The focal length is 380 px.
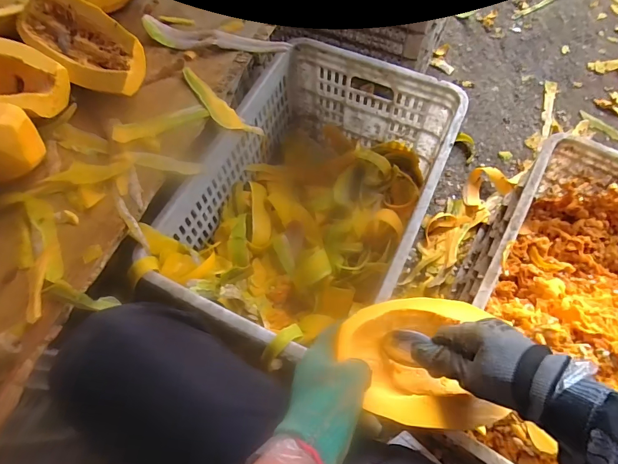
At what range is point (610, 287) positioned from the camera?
2.064 ft

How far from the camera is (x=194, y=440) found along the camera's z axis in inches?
12.99

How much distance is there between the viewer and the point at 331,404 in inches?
12.12

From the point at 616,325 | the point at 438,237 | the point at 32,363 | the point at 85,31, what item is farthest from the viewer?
the point at 438,237

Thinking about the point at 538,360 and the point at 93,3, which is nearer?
the point at 538,360

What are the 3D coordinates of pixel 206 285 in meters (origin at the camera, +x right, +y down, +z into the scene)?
(-0.168, 0.087, 0.630)

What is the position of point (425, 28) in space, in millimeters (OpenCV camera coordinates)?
(278, -484, 913)

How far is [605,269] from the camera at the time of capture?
2.184 ft

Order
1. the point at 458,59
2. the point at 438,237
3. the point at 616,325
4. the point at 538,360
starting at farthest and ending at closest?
the point at 458,59 > the point at 438,237 > the point at 616,325 > the point at 538,360

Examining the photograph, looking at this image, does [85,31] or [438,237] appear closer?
[85,31]

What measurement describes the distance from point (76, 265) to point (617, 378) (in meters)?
0.713

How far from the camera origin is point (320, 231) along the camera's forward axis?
763 millimetres

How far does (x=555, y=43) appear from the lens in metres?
1.117

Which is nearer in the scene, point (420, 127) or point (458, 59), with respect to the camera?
point (420, 127)

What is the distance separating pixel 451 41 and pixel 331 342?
3.610ft

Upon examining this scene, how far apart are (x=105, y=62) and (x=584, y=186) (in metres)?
0.847

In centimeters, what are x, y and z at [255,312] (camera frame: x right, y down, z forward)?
(-10.1, 15.2, 72.4)

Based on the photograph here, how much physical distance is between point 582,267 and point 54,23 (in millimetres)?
968

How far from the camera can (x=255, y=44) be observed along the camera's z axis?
0.625 meters

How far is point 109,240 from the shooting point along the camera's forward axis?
499 millimetres

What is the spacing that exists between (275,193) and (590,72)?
946mm

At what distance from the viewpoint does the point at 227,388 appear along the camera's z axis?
0.357 m

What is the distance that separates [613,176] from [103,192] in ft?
2.672
